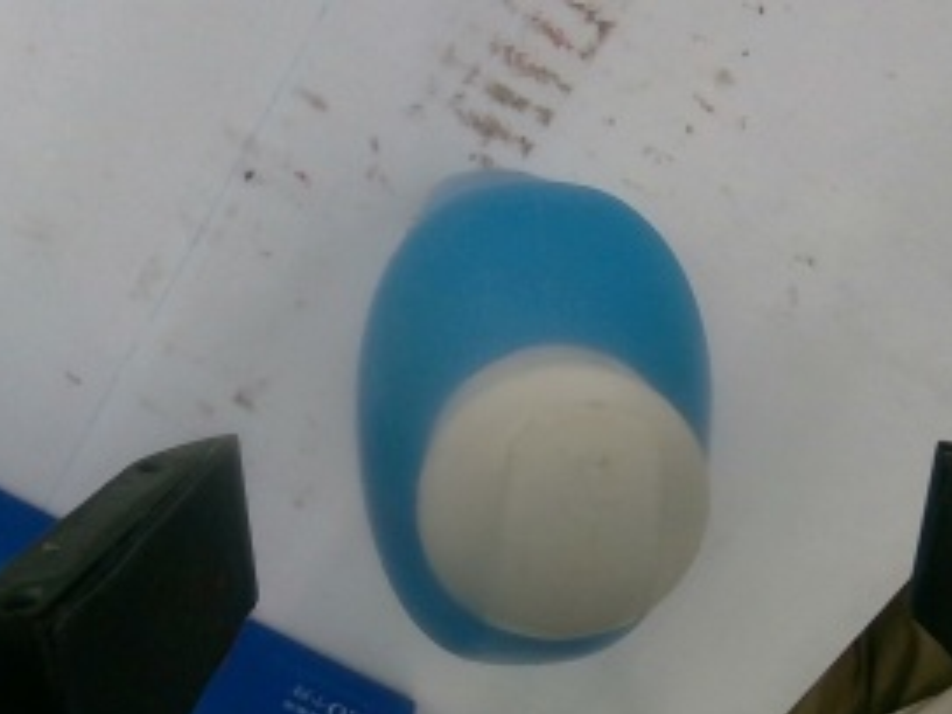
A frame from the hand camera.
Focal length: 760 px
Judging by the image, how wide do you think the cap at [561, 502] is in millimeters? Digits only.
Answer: 32
